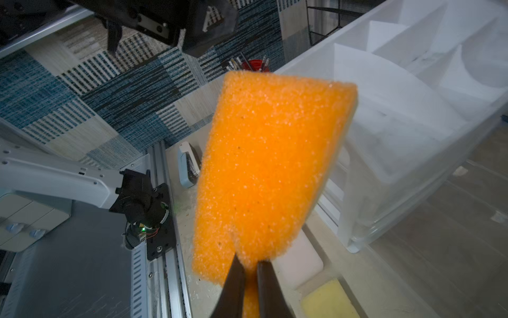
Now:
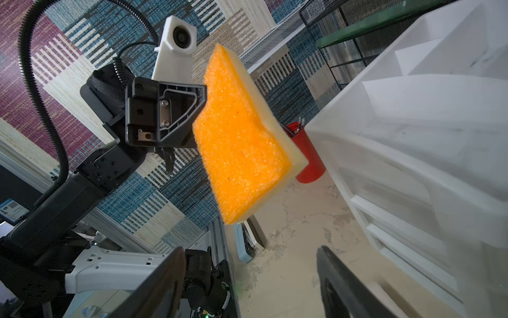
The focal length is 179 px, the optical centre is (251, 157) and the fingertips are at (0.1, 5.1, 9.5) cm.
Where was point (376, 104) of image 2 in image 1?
[337, 70]
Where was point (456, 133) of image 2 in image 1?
[381, 116]
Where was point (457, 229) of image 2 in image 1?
[355, 186]
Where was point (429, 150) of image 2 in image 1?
[361, 124]
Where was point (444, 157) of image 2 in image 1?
[370, 133]
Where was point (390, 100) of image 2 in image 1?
[350, 70]
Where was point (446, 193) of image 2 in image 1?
[360, 162]
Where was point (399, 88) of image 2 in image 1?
[360, 62]
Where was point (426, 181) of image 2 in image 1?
[352, 150]
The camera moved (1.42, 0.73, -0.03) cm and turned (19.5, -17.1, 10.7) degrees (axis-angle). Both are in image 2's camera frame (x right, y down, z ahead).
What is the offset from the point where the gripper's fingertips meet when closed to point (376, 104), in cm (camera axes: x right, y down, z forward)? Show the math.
In image 1: (337, 70)
Lens distortion: small
Without the rotation = (337, 70) rotated by (-19.5, 17.1, -10.7) degrees = (384, 108)
Shift in x = 384 - 376 = 8 px, too small to triangulate
Depth by eye ≈ 24.2 cm
Right of the camera ≈ 17.0 cm
Down from the camera ≈ -6.7 cm
Offset = (right, down, depth) - fingertips = (17.0, -6.7, 24.2) - (0.1, 5.1, 9.5) = (16.9, -11.8, 14.7) cm
If I closed now, would that point be between the fingertips? no
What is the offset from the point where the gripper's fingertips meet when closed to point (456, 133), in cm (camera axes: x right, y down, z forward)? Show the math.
In image 1: (381, 116)
Lens distortion: small, but non-square pixels can throw off triangulation
Depth by eye ≈ 17.4 cm
Right of the camera ≈ 20.1 cm
Down from the camera ≈ -2.2 cm
Offset = (right, down, depth) - fingertips = (20.1, -2.2, 17.4) - (0.1, 5.1, 9.5) = (20.0, -7.3, 7.9) cm
If I closed now, would that point be between the fingertips? no
